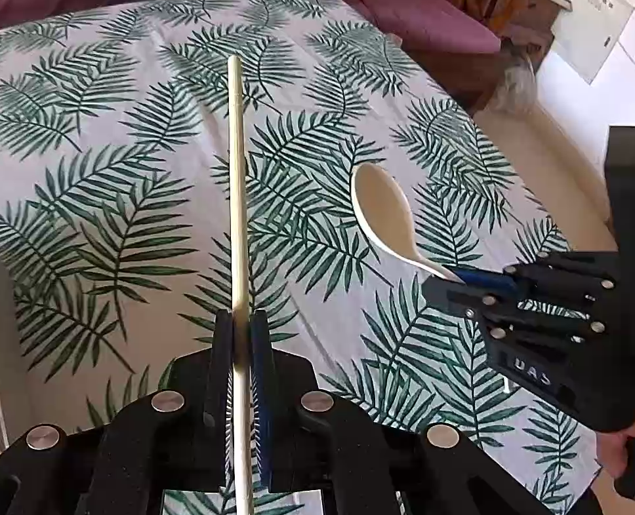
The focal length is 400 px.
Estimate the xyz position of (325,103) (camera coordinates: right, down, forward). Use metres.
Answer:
(0.012, -0.171, 0.431)

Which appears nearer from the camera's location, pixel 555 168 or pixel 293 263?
pixel 293 263

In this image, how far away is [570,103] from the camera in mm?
1443

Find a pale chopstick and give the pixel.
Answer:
(237, 196)

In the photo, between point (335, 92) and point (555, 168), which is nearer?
point (335, 92)

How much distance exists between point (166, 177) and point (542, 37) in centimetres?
172.1

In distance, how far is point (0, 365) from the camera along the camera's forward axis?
0.166 m

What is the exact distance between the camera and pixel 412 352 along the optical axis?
29.9 cm

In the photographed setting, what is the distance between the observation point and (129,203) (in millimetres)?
294

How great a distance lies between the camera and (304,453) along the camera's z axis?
0.074 meters

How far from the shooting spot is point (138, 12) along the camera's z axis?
45.9 cm

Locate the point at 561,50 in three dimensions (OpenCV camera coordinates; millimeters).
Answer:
(1124, -844, 1363)

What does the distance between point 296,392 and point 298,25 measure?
0.575m

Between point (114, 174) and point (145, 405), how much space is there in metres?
0.287

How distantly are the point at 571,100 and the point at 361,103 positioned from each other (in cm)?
155.4

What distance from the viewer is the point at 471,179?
0.431 m

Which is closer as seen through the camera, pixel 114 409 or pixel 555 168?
pixel 114 409

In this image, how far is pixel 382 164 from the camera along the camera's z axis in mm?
399
